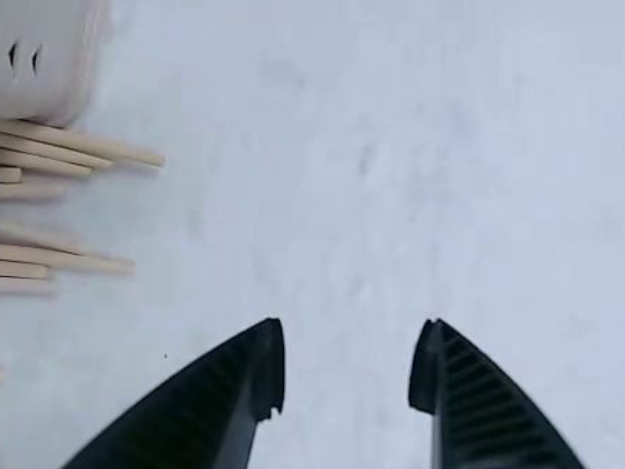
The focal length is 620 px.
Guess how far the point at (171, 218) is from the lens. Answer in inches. 9.1 inches.
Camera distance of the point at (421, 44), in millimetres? 244 millimetres.
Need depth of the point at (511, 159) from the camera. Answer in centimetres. 24.7 centimetres.
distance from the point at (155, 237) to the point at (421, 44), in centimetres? 12.5 centimetres.
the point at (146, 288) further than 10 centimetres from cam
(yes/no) Yes.
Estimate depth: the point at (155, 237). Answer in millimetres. 231 millimetres.
